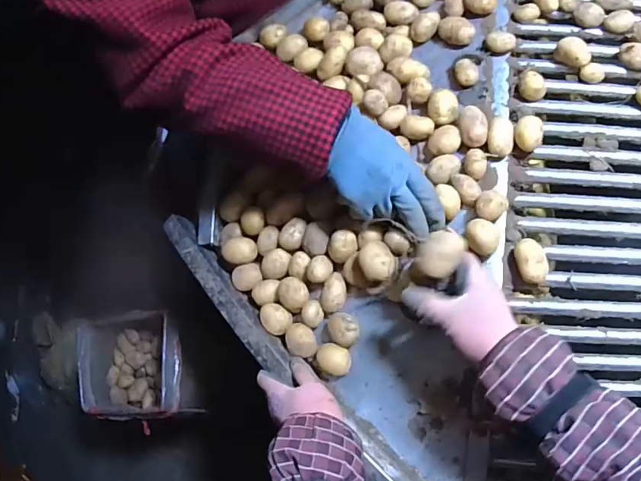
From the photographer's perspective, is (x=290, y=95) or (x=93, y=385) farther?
(x=93, y=385)

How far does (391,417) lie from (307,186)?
305 mm

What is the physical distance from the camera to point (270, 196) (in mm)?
608

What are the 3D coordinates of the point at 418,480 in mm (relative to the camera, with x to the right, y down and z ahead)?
(103, 284, 488)

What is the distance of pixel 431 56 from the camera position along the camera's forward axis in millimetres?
588

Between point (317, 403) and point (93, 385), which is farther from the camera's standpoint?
point (93, 385)

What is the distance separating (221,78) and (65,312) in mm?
1419

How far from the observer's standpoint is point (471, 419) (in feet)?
1.56

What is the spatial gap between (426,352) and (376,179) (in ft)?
0.67

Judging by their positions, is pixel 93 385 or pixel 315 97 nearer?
pixel 315 97

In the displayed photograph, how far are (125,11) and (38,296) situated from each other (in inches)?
56.84

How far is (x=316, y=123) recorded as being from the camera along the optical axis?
0.45m

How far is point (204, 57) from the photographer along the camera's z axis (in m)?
0.44

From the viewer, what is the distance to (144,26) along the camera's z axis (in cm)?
41.2

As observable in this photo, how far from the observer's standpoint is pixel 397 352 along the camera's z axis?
528mm

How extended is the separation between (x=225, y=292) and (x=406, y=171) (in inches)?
10.74

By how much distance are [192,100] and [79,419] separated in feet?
5.58

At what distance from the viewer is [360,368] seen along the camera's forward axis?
542 millimetres

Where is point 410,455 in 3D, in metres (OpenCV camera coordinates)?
(0.096, 0.254, 0.502)

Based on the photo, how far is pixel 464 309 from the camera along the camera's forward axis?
0.41 meters

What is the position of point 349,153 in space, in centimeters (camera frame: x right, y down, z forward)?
(2.9, -8.9, 47.6)
